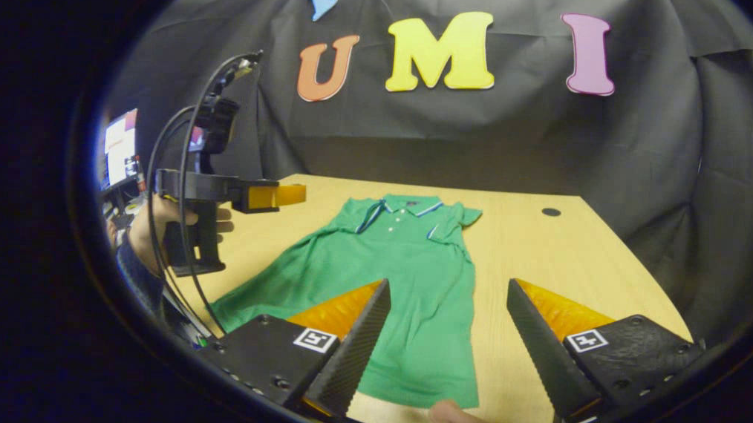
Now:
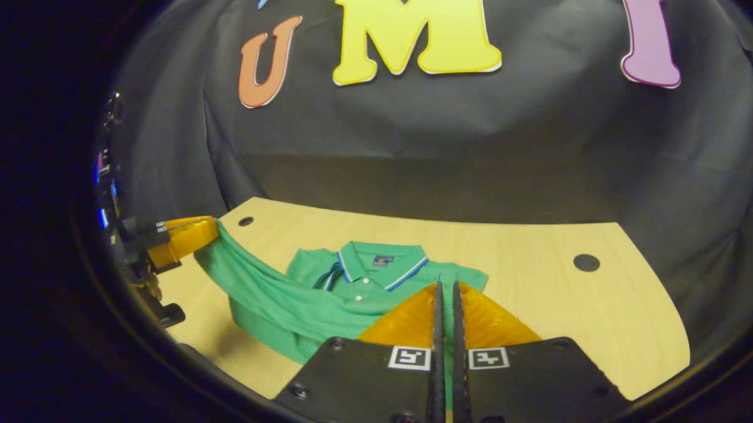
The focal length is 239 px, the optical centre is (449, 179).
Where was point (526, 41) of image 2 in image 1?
[509, 69]
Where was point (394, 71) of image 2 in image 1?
[429, 85]
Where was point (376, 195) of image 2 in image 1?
[407, 167]
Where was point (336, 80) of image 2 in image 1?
[388, 87]
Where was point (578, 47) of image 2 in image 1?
[539, 72]
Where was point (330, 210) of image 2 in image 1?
[367, 180]
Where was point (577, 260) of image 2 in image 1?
[544, 210]
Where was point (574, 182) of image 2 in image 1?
[541, 159]
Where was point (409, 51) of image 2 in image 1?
[439, 73]
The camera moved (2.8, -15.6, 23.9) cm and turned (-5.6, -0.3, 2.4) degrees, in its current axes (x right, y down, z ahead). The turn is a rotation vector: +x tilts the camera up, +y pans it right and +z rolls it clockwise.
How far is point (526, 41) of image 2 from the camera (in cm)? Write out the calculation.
Match in image 1: (509, 69)
Lens distortion: too large to triangulate
Depth by eye ≈ 32.6 cm
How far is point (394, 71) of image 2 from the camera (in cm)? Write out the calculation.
Match in image 1: (429, 85)
Lens distortion: too large to triangulate
Depth by eye ≈ 39.2 cm
